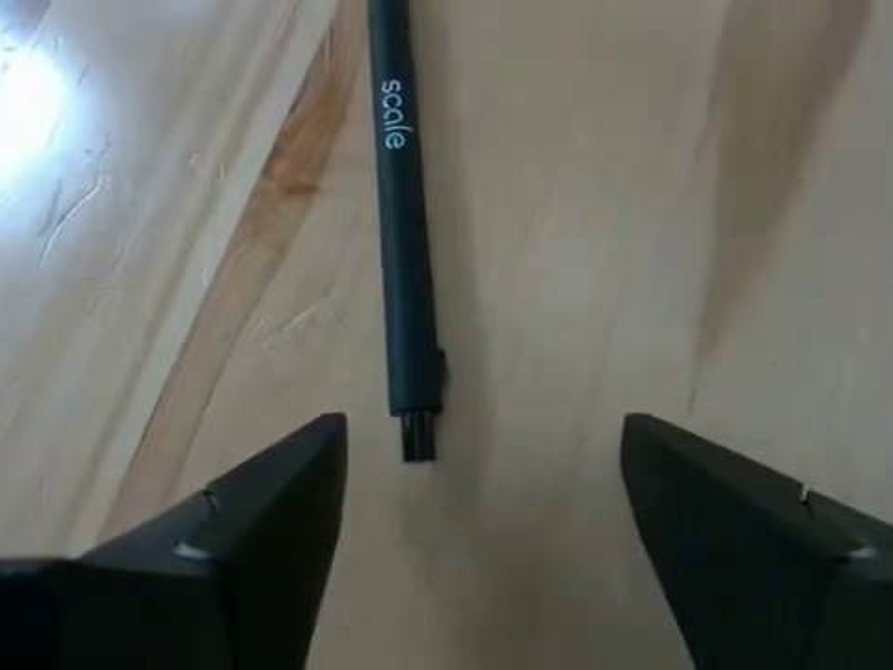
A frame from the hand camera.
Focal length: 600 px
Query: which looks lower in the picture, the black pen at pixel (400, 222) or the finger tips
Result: the finger tips
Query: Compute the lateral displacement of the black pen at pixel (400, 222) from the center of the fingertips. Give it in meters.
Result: 0.020 m to the left
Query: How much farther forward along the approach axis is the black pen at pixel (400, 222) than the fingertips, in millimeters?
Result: 36 mm
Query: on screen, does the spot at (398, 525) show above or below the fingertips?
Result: below
